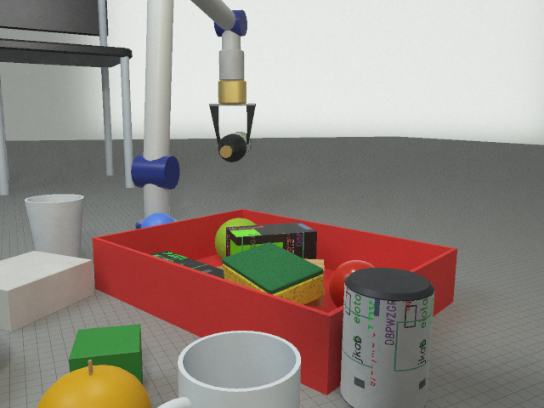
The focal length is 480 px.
Q: Is the separation between the spot at <450, 228> and the camera under 1700 mm?
(a) No
(b) Yes
A: (b)
Q: Tell me the depth offset from the cup at pixel <56, 223> to the bottle at pixel <234, 146>.
(a) 522 mm
(b) 1411 mm
(c) 2319 mm
(d) 859 mm
A: (a)
Q: Does the can at pixel <386, 338> appear closer to the camera than the box at pixel <41, 286> in this picture?
(a) No
(b) Yes
A: (b)
Q: Need the camera-distance difference: the spot at <320, 374> minus the spot at <299, 371>.
(a) 63 mm
(b) 14 mm
(c) 30 mm
(d) 132 mm
A: (d)
Q: At what distance from the camera does the spot at <198, 400> appear?
(a) 1583 mm
(b) 887 mm
(c) 497 mm
(d) 278 mm
A: (d)
Q: What's the depth of the spot at <409, 253> in this frame?
(a) 681 mm
(b) 349 mm
(c) 1328 mm
(d) 179 mm
A: (a)
